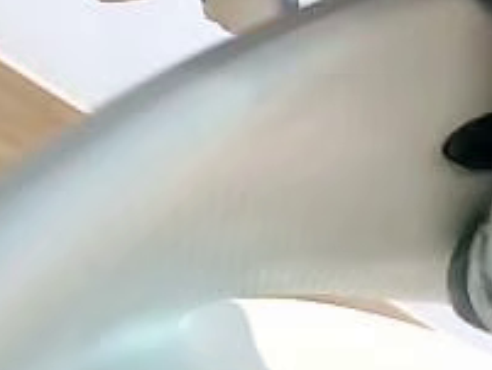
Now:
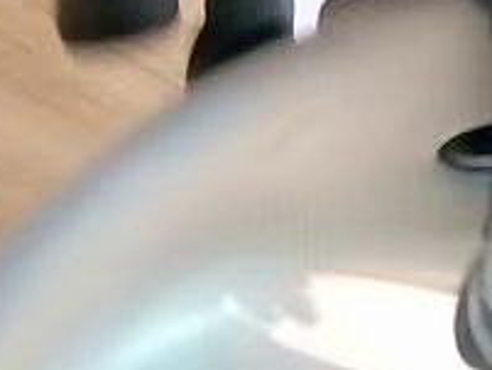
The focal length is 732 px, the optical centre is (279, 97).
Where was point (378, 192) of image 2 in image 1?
moved
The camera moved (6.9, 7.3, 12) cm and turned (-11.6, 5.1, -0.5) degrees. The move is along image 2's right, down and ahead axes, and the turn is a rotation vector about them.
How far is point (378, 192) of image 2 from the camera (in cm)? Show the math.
Match in image 1: it moved, so can't triangulate
Estimated depth ~ 9.0 cm
